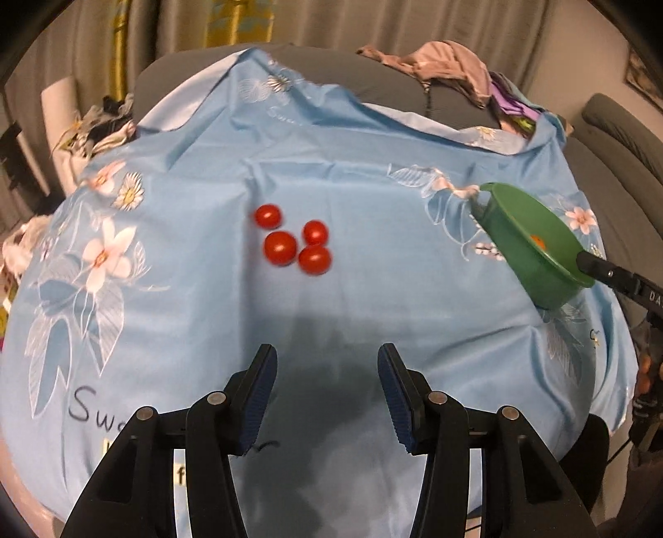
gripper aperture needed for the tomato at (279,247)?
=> about 0.029 m
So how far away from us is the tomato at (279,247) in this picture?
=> about 0.214 m
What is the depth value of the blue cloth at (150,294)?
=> about 0.181 m
